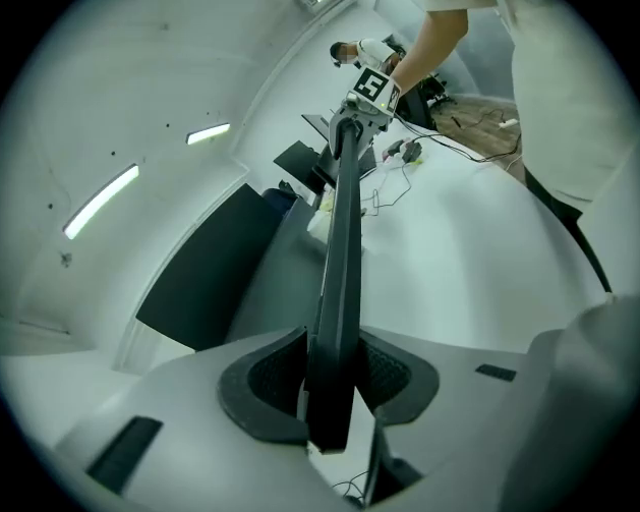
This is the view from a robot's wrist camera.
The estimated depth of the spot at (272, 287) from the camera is 0.355 m.
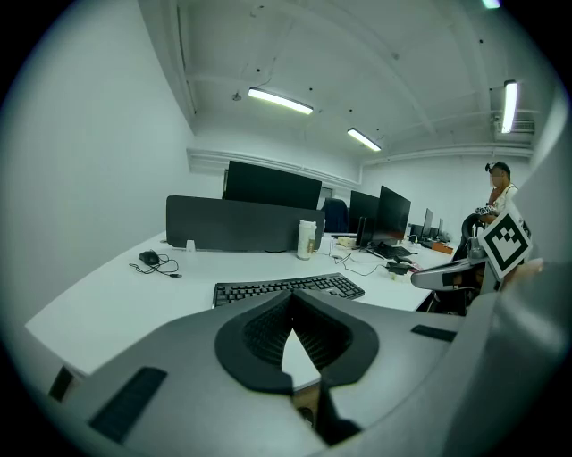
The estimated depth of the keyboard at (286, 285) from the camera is 0.387 m.
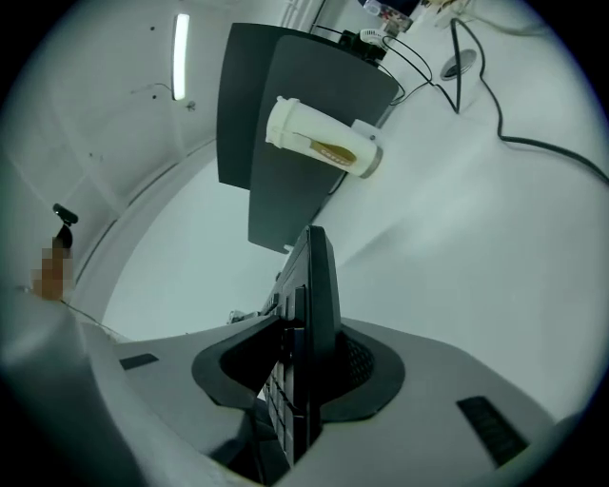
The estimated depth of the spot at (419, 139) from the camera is 0.124 m.
